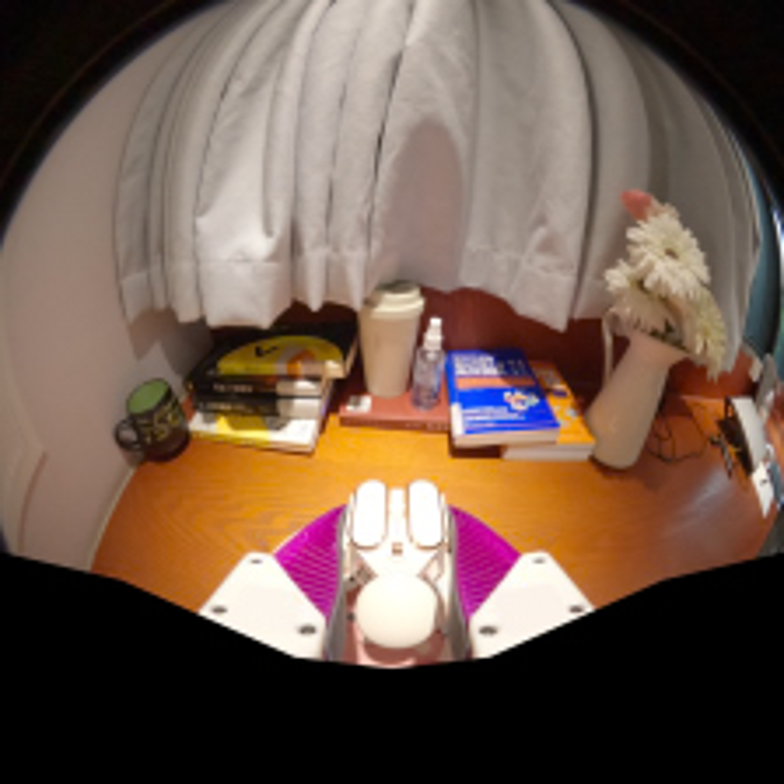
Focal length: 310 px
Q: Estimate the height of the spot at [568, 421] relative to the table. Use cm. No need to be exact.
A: 4 centimetres
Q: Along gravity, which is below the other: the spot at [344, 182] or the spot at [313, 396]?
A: the spot at [313, 396]
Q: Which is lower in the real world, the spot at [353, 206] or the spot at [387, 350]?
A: the spot at [387, 350]
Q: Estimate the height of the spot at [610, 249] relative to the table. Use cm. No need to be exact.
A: 30 centimetres
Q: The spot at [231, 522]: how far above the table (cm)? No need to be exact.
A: 0 centimetres
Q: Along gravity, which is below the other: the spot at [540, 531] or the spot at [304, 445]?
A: the spot at [540, 531]
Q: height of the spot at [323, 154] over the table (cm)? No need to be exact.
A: 37 centimetres
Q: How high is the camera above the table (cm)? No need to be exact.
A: 32 centimetres
